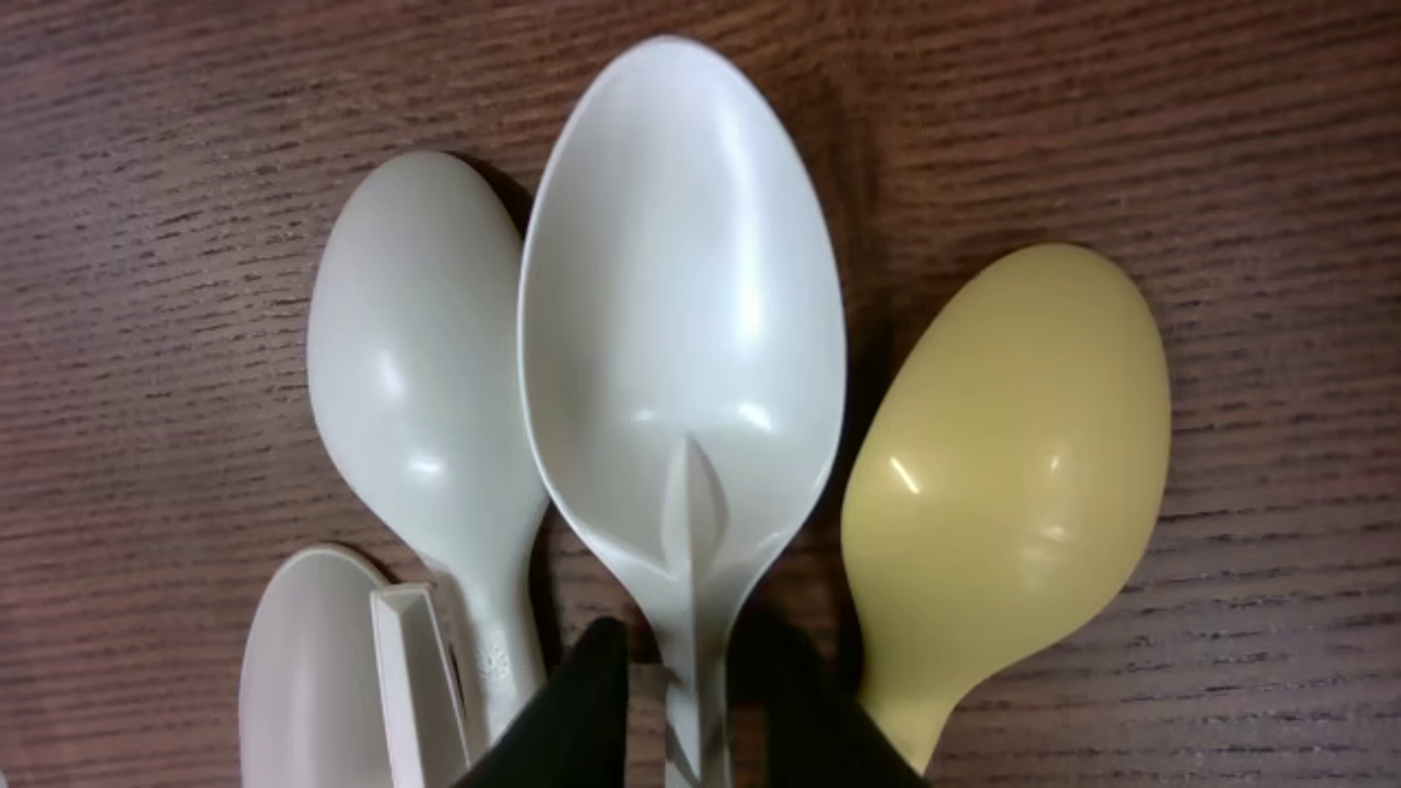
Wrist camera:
If a cloth were dragged sideways across the view toward the right, which would be the final one it met, the white spoon near 684,335 or the yellow spoon near 1003,491?
=> the yellow spoon
If the yellow spoon near 1003,491 slides right in the image, does the sideways gap between it and the white spoon near 684,335 get smaller?
=> no
